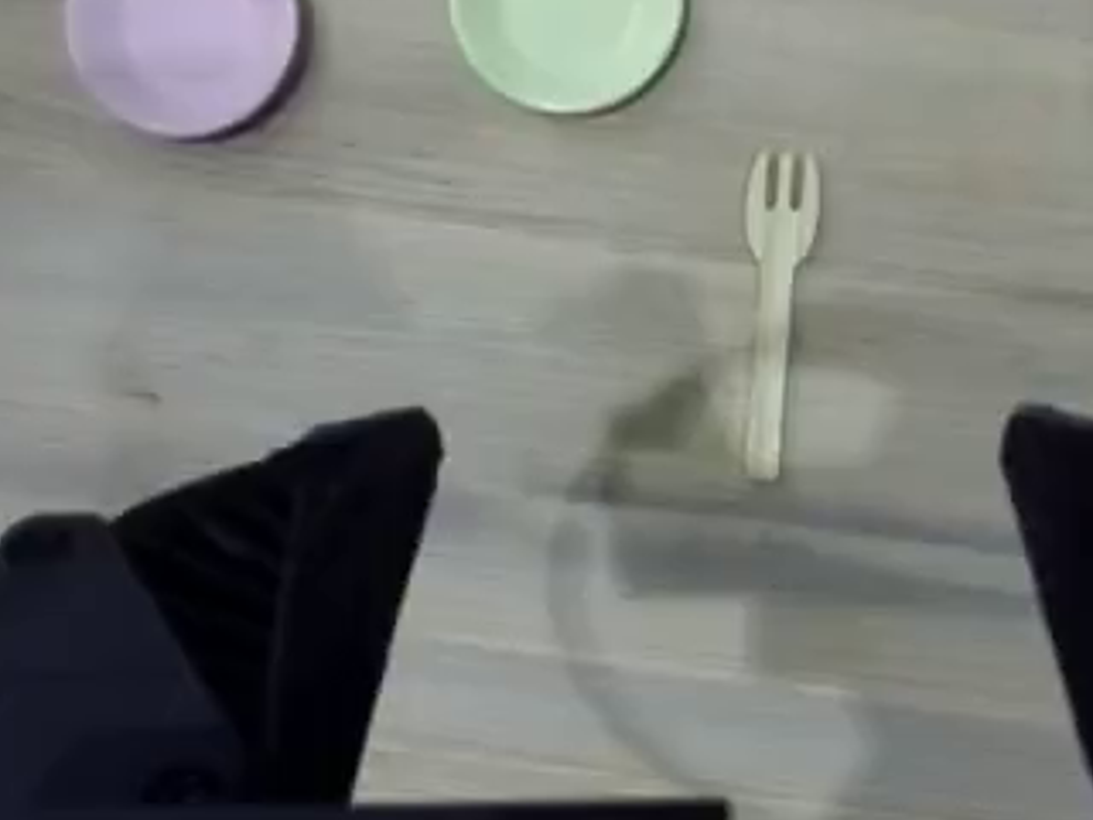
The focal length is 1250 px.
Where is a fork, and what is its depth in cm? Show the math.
Location: (783, 175)
Edge pixels: (782, 152), (782, 469)
Size in the image = 469 - 152 = 317 px
Actual size: about 11.0 cm
Depth = focal length * actual size / size in the image = 1250 * 11.0 / 317 = 43.4 cm
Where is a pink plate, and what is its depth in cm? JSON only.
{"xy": [186, 8], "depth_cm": 43.0}
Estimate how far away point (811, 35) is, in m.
0.433
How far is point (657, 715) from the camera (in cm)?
43.5
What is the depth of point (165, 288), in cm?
43.6
